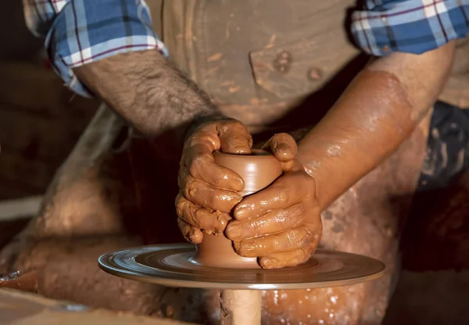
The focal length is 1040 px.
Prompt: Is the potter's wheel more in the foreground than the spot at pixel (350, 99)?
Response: Yes

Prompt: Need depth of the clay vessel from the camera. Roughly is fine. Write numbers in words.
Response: One hundred forty centimetres

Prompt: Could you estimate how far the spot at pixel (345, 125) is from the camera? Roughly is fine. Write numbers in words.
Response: One hundred seventy-four centimetres

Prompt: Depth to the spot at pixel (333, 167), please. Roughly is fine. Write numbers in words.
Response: One hundred seventy-one centimetres

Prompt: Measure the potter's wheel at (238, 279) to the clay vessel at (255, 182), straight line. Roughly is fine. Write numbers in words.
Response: Fourteen centimetres

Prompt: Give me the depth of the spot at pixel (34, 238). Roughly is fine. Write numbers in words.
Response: Two hundred nine centimetres

